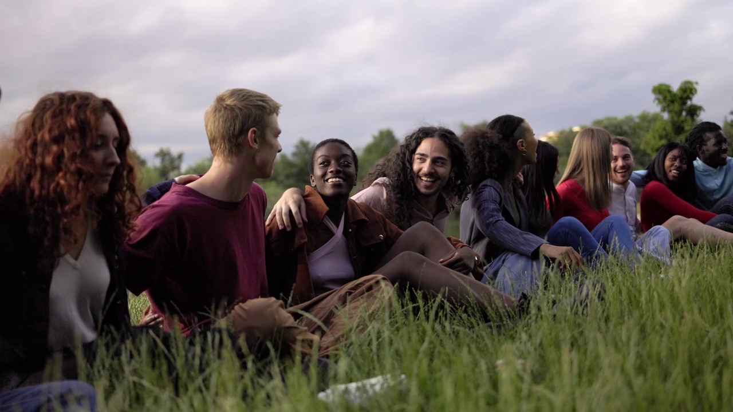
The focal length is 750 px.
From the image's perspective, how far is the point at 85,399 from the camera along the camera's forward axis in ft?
8.43

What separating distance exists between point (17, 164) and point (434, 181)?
10.3 feet

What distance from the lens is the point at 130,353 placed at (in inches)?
118

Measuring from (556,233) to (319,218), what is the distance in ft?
6.82

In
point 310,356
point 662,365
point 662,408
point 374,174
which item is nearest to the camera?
point 662,408

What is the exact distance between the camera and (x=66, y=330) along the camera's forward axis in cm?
290

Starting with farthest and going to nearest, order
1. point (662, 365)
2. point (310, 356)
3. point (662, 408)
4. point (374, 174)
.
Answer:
point (374, 174), point (310, 356), point (662, 365), point (662, 408)

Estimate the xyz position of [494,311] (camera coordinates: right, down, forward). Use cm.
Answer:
(65, 54, 380)

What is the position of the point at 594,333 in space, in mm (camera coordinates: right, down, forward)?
(894, 503, 2939)

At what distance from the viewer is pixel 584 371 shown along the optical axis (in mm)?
2535

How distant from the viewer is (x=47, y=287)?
2.83m

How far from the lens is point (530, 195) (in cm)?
621

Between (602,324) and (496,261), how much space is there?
2.46 meters

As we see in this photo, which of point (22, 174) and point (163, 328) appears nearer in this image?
point (22, 174)

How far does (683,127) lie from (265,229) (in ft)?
72.1

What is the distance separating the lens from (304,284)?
4309mm

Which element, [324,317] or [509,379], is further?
[324,317]

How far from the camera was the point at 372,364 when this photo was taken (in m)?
2.89

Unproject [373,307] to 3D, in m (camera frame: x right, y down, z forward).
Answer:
(0.03, 0.47, 3.49)

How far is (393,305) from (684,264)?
7.00 feet

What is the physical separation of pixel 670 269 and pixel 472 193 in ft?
5.96

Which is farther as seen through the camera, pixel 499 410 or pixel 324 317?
pixel 324 317

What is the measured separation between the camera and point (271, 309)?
3184 millimetres
